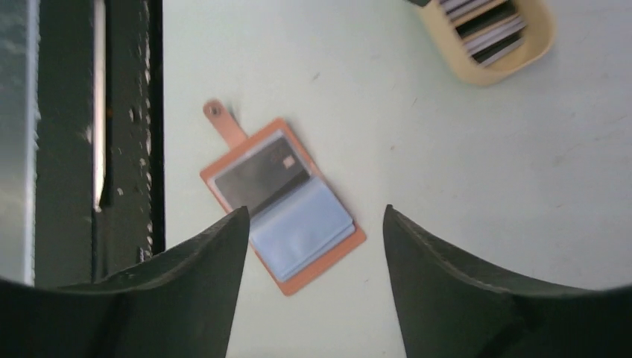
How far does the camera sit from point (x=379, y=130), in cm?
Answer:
35.5
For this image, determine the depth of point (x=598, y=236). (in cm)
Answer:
35.1
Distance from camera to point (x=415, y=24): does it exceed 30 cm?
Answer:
Yep.
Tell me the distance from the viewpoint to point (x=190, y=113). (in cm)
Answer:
35.1
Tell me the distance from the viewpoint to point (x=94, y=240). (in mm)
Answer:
331
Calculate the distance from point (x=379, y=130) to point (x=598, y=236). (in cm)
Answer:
26.9
